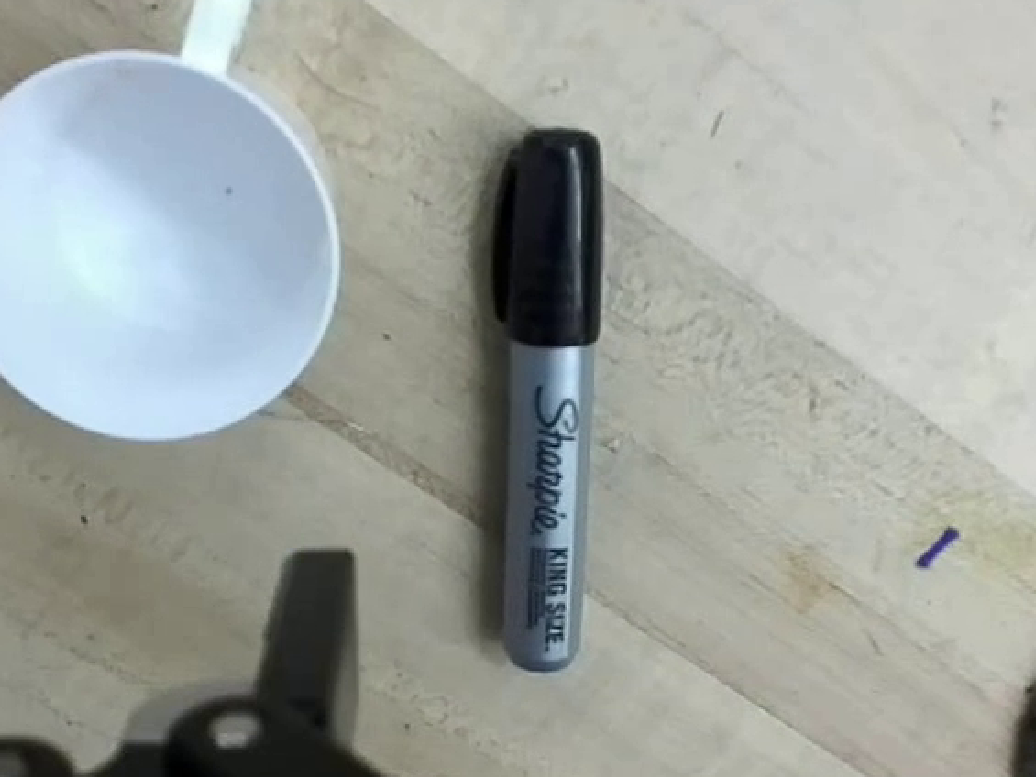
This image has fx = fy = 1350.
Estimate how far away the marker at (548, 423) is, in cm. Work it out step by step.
Actual size ~ 13.8 cm
Edge pixels: (548, 131), (548, 669)
Size in the image = 669 - 131 = 538 px
Depth = focal length * actual size / size in the image = 1350 * 13.8 / 538 = 34.6 cm
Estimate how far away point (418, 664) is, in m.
0.378
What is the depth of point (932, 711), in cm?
39.2
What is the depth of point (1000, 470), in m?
0.368
